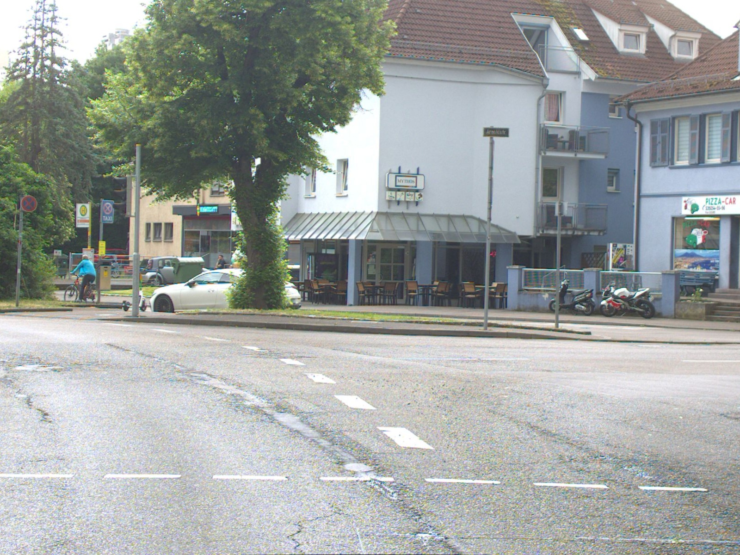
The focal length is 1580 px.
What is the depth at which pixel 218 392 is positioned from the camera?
1676 cm

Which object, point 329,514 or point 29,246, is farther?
point 29,246

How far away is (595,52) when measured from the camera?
199 ft

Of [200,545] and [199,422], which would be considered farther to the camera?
[199,422]

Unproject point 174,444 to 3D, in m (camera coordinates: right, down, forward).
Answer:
(-1.52, 1.28, 12.29)

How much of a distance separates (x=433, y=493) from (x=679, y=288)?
130 feet

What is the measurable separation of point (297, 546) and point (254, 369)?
12159mm

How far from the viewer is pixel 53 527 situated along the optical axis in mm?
8520

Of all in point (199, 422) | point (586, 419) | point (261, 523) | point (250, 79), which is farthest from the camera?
point (250, 79)

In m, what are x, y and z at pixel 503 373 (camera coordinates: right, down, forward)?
(1.82, 1.30, 21.70)

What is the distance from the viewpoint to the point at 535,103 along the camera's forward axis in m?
58.3

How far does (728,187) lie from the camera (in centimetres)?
5132

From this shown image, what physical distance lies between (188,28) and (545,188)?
1006 inches

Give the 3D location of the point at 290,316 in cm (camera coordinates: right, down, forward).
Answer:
(-180, 88, 3595)

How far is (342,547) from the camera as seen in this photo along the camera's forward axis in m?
8.11

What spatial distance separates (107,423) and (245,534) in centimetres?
537

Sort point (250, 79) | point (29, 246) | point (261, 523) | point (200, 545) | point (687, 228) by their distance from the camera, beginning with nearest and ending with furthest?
point (200, 545) → point (261, 523) → point (250, 79) → point (29, 246) → point (687, 228)

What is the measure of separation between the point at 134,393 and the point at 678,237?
39334 mm

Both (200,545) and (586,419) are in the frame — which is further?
(586,419)

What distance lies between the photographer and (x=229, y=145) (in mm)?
37361

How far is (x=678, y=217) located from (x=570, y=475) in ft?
143

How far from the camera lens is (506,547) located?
8236mm

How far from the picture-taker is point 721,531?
9.06 metres
